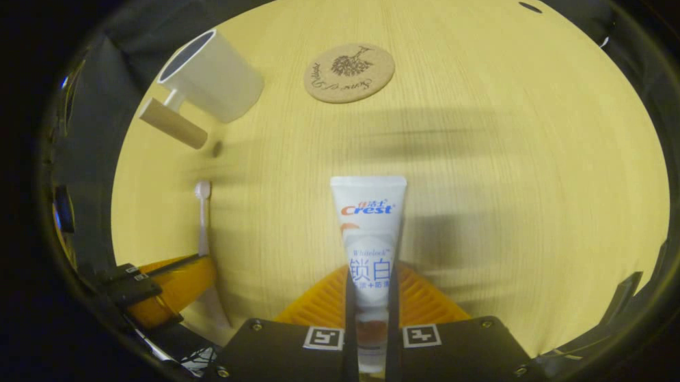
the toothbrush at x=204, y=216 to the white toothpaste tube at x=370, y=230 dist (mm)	175
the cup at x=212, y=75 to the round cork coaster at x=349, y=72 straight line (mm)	129
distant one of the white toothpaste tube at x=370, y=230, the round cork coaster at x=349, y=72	round cork coaster
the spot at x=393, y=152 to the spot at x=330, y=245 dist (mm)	91
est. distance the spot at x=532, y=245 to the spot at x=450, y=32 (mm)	263
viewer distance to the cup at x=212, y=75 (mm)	144
